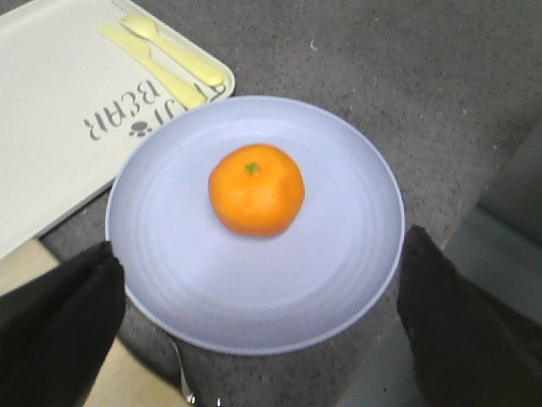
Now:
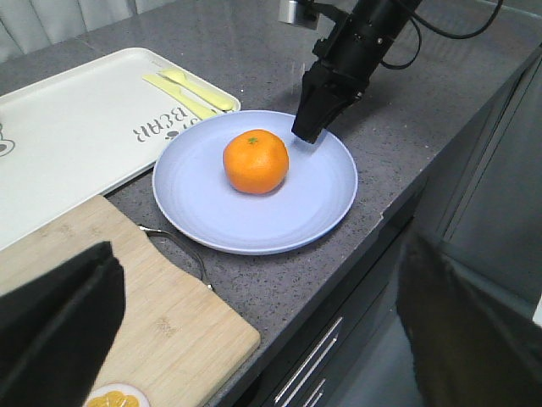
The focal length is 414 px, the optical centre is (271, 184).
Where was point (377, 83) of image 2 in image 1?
[424, 38]
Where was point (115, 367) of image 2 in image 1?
out of view
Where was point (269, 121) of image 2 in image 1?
[275, 111]
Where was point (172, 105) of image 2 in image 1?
[138, 77]
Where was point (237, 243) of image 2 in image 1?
[230, 323]
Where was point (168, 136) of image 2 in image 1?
[132, 131]
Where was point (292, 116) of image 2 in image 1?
[307, 106]
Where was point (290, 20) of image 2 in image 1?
out of view
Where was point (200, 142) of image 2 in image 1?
[177, 145]
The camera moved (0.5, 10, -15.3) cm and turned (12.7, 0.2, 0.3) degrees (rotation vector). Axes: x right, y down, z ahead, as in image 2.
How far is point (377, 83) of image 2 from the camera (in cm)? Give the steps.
Match in image 1: (424, 38)
Lens distortion: small
Corrected for the turn = (424, 38) rotated by (-12.7, -0.2, -0.3) degrees = (414, 135)
Parallax in y = 135 - 83 = 52 px
Pixels from centre = 135 - 184 = -49 px
Depth = (focal length * move down - pixels from centre * move ahead) / parallax = (414 * 10 - (-49) * (-15.3)) / 52 = (4140 - 749.7) / 52 = 3390.3 / 52 = 65.2 cm
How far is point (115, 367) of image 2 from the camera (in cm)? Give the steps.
Match in image 1: out of view, so can't triangulate
Depth by eye: about 31.8 cm
